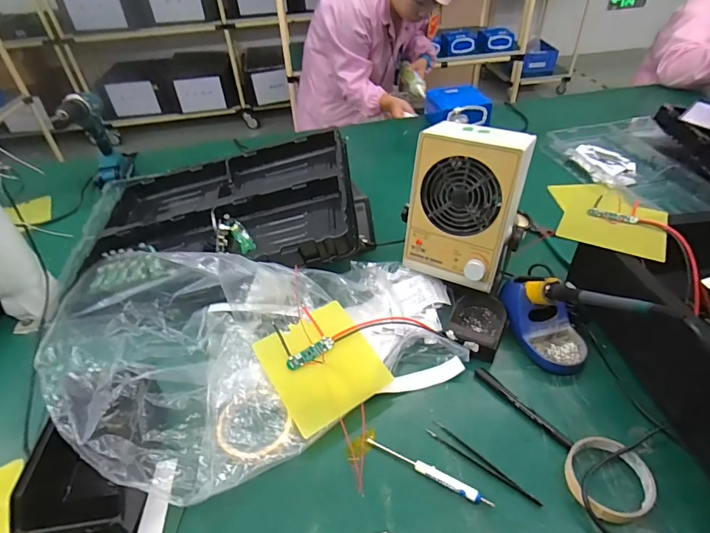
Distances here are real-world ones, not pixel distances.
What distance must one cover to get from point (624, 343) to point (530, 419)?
0.550ft

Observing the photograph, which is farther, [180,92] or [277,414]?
[180,92]

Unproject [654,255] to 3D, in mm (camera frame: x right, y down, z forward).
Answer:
(387, -15, 536)

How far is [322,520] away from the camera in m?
0.431

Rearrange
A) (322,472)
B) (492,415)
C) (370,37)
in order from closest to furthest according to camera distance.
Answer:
(322,472), (492,415), (370,37)

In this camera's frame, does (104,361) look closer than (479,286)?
Yes

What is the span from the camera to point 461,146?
544 mm

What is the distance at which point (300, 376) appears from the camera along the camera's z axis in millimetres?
522

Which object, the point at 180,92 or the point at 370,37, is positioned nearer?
the point at 370,37

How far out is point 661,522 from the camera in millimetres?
408

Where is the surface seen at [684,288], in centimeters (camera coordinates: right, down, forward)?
(44.0, 3.0, 55.3)

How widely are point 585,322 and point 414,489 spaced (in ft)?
1.132

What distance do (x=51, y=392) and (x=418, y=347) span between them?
0.437 m

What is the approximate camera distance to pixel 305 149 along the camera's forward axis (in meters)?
0.837

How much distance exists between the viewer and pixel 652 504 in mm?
415

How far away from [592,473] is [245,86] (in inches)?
105.66

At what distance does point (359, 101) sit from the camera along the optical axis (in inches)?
53.21

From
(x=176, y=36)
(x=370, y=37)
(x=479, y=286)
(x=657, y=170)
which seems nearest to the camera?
(x=479, y=286)

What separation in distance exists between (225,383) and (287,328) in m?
0.107

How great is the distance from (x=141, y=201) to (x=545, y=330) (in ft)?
2.638

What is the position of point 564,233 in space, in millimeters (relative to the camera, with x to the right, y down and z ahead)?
(302, -47, 598)

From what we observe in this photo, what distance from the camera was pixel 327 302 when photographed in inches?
23.27

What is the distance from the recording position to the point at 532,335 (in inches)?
22.90
